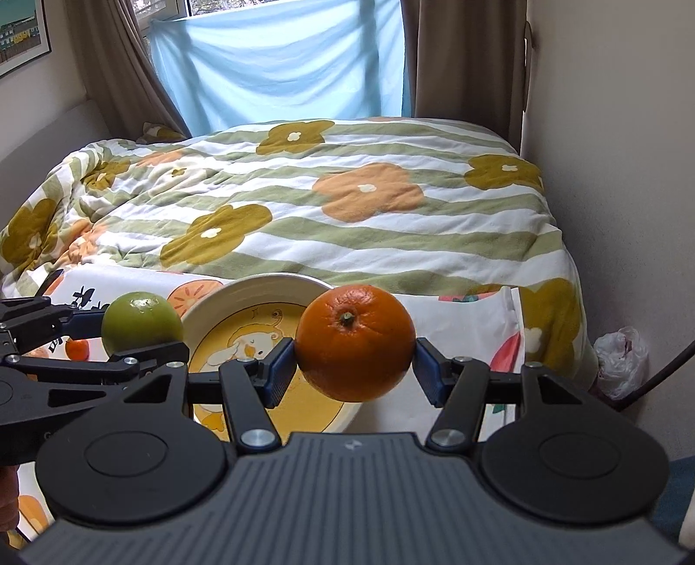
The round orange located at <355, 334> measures 0.049 m across.
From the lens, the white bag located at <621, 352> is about 0.496 m away.
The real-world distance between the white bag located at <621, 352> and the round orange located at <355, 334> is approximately 0.707 m.
